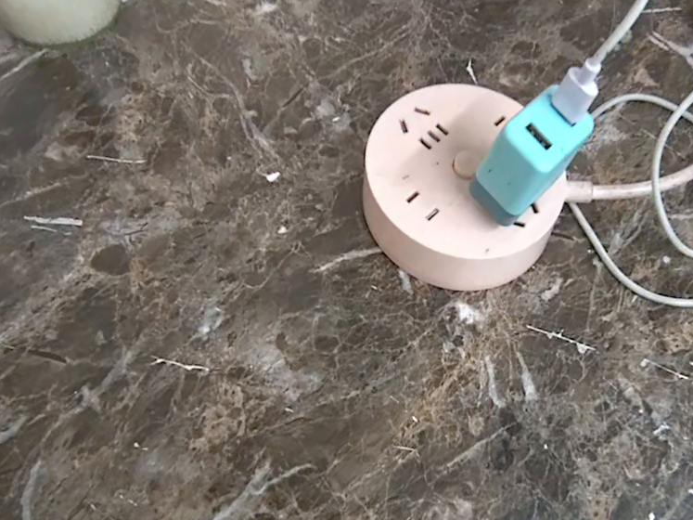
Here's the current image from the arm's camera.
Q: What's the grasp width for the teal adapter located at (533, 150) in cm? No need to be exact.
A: Roughly 3 cm
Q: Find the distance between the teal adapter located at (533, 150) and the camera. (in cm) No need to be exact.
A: Roughly 25 cm
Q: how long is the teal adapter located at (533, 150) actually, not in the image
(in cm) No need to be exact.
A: Roughly 5 cm
